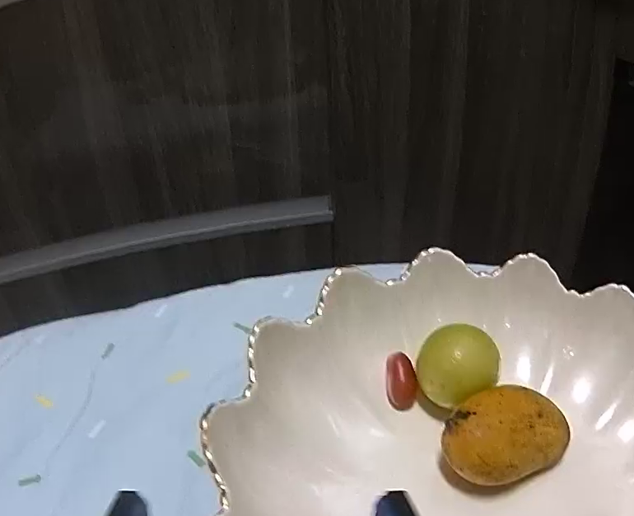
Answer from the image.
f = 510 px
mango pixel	(504,435)
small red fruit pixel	(401,379)
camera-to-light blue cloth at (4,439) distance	262 mm.
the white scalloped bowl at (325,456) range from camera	245 mm.
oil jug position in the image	Oil jug not visible.
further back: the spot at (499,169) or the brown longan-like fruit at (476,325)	Not in view.
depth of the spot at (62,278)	605 mm.
